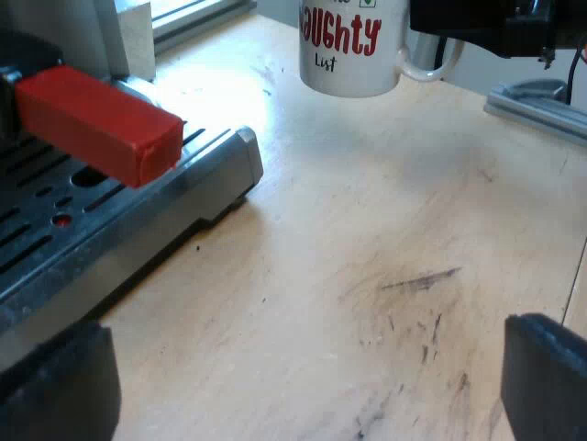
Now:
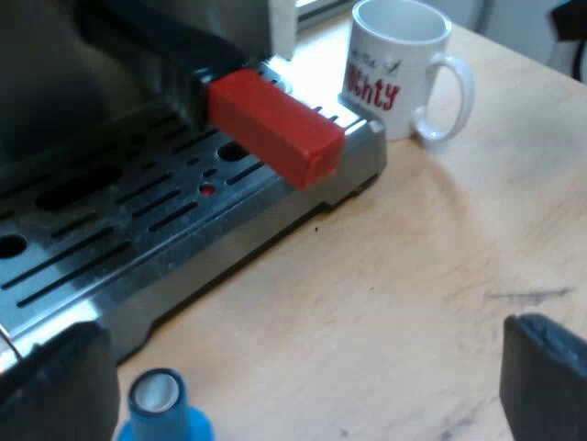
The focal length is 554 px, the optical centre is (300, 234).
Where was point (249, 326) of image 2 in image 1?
[133, 364]
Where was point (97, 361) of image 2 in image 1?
on the gripper
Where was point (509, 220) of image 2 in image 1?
[390, 213]
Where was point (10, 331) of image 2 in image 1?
out of view
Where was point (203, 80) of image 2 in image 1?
[5, 79]
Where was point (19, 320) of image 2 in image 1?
out of view
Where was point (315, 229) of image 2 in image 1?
[197, 248]
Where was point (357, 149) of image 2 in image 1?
[229, 159]
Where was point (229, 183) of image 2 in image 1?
[88, 210]
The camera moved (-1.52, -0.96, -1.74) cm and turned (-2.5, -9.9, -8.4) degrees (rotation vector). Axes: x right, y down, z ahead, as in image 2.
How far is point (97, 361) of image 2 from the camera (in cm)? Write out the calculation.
In image 1: it moves with the camera, so can't triangulate
Depth: about 10.9 cm
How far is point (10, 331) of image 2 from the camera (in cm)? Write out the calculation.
In image 1: out of view, so can't triangulate
Depth: about 27.0 cm
